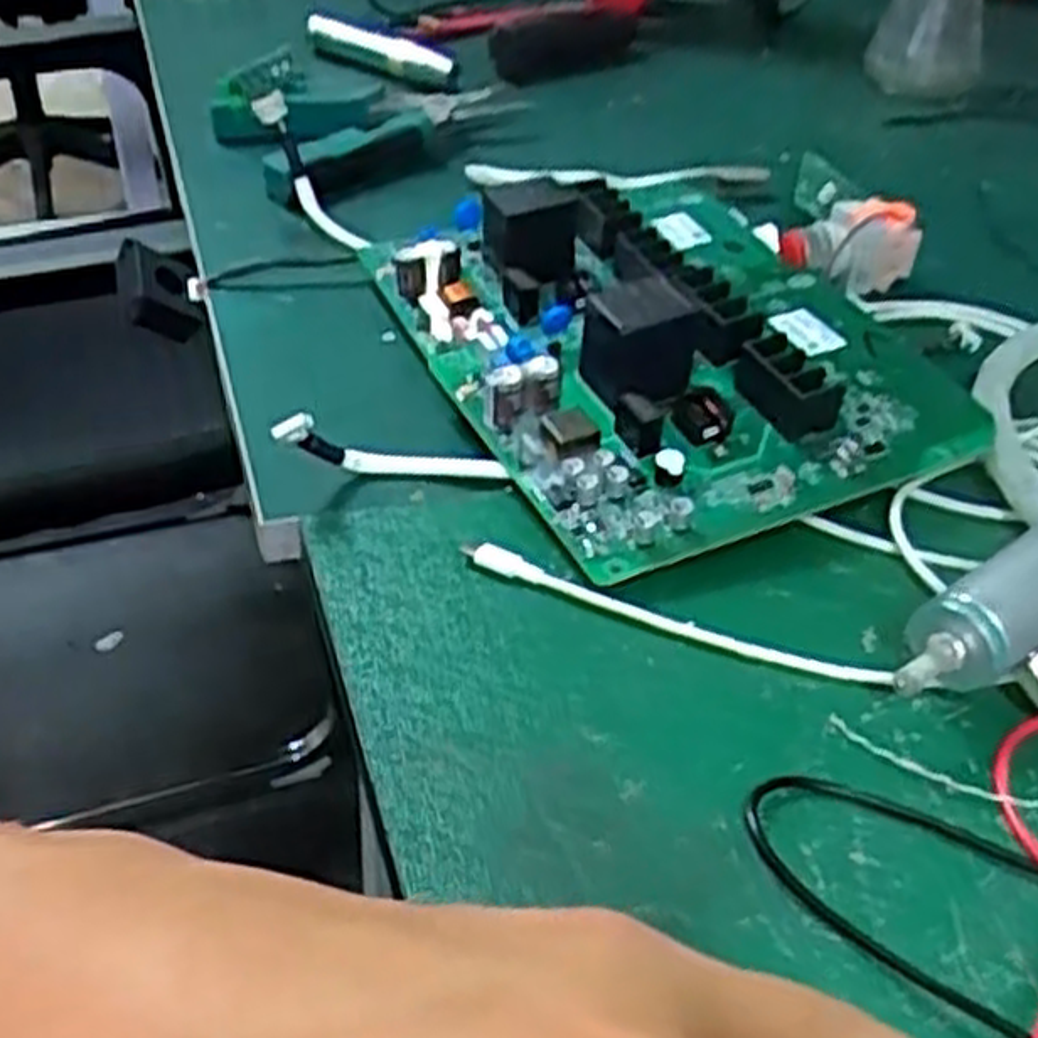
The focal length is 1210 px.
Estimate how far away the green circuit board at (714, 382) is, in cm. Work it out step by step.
Endpoints: (362, 254), (990, 438)
True size ≈ 28.8 cm
Size in pixels = √((990 - 362)² + (438 - 254)²) = 654 px
Depth = focal length × true size / size in pixels = 1210 × 28.8 / 654 = 53.3 cm
